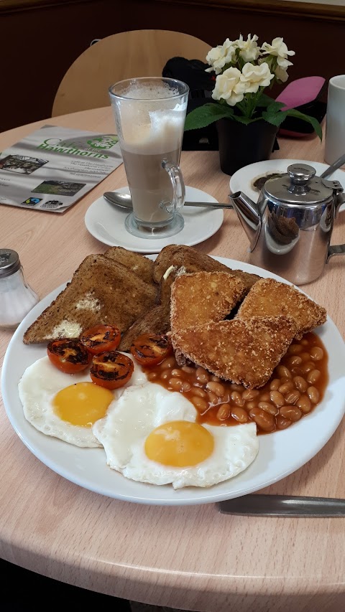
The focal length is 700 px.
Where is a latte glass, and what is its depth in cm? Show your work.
Pixel: (152, 151)
Opposite edges: (146, 77), (158, 237)
Size in the image = sqrt((158 - 146)**2 + (237 - 77)**2) = 160 px
Physical size ~ 16.0 cm
Depth = focal length * physical size / size in the image = 700 * 16.0 / 160 = 70.0 cm
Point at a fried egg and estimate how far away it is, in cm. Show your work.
Pixel: (171, 440)
Opposite edges: (95, 422), (253, 460)
Size in the image = sqrt((253 - 95)**2 + (460 - 422)**2) = 163 px
Physical size ~ 10.8 cm
Depth = focal length * physical size / size in the image = 700 * 10.8 / 163 = 46.4 cm
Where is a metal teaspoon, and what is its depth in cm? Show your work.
Pixel: (127, 201)
Opposite edges: (104, 197), (232, 206)
Size in the image = sqrt((232 - 104)**2 + (206 - 197)**2) = 128 px
Physical size ~ 13.7 cm
Depth = focal length * physical size / size in the image = 700 * 13.7 / 128 = 74.9 cm
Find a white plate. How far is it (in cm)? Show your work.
Pixel: (119, 236)
Opposite edges: (86, 227), (221, 222)
Size in the image = sqrt((221 - 86)**2 + (227 - 222)**2) = 135 px
Physical size ~ 13.7 cm
Depth = focal length * physical size / size in the image = 700 * 13.7 / 135 = 71.0 cm
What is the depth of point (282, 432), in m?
0.480
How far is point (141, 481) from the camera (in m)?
0.450
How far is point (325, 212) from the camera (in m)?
0.594
